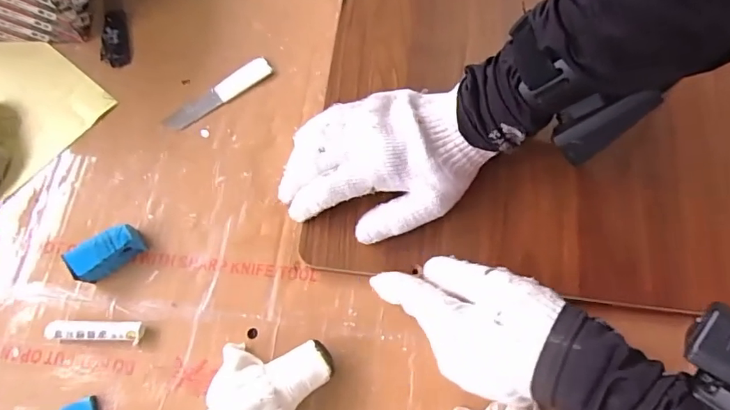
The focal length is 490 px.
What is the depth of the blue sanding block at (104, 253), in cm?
37.3
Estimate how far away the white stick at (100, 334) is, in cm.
36.0
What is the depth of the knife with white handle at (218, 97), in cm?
43.2
